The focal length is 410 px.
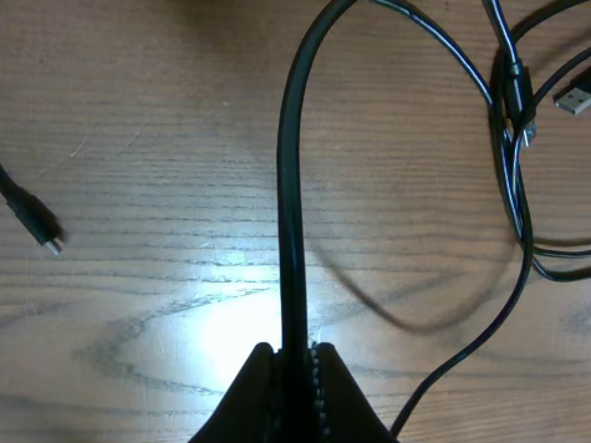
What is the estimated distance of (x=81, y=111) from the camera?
0.591ft

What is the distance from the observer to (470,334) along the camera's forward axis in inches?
10.35

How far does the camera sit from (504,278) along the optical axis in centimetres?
25.4

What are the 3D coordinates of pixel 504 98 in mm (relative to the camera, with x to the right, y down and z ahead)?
(111, -65, 214)

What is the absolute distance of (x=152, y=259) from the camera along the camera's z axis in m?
0.208

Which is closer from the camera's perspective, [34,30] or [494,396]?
[34,30]

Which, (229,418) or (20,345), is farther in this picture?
(20,345)

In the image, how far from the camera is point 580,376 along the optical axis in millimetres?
295

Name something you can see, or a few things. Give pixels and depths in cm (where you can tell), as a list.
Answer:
- small plug (45,233): 19.0 cm
- black cable (293,186)

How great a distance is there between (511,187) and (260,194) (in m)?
0.143

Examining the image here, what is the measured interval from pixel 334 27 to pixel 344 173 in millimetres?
70

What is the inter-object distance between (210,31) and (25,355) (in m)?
0.190

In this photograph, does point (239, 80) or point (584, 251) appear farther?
point (584, 251)

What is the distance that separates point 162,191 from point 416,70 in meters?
0.140

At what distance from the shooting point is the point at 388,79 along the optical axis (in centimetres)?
20.1

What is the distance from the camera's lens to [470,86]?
210 mm

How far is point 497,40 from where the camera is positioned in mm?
204

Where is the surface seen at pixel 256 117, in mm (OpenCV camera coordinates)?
(-19, -50, 195)
